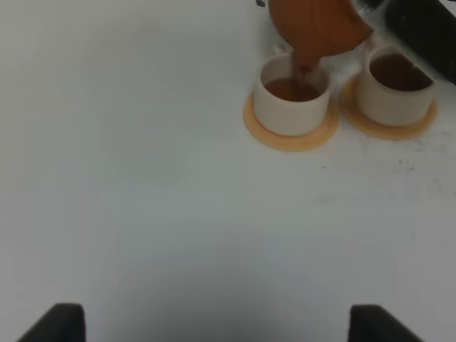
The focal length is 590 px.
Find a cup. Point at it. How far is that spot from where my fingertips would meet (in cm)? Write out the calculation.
Where the fingertips would meet: at (221, 324), depth: about 12.4 cm
Cup: at (398, 103), depth: about 42.6 cm
Ahead = object depth - fingertip depth = 42.6 - 12.4 = 30.2 cm
Right of the fingertips: about 13.5 cm
Down from the fingertips: about -8.5 cm
Distance = sqrt(ahead^2 + right^2 + down^2) = sqrt(30.2^2 + 13.5^2 + (-8.5)^2) = 34.2 cm
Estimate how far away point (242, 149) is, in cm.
44.1
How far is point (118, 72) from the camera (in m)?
0.490
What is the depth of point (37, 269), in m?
0.380
